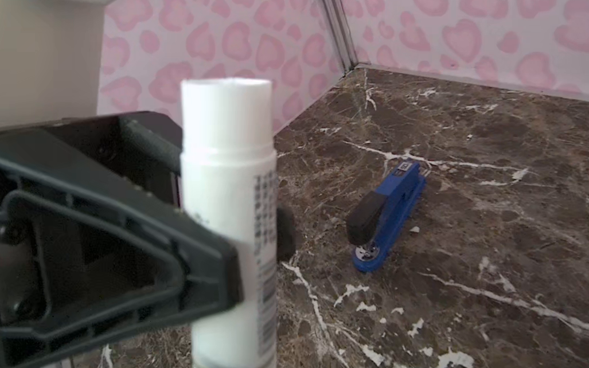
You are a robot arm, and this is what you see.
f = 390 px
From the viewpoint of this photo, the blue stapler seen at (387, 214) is 476 millimeters away.
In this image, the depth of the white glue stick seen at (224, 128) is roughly 91 millimeters.
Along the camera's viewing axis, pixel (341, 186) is 583 millimeters out.
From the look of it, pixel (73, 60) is 140 millimeters from the camera.
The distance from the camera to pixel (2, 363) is 117 millimeters.
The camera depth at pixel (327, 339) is 426 millimeters.
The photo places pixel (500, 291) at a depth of 390 millimeters.
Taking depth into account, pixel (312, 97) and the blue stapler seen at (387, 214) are 477 millimeters apart.
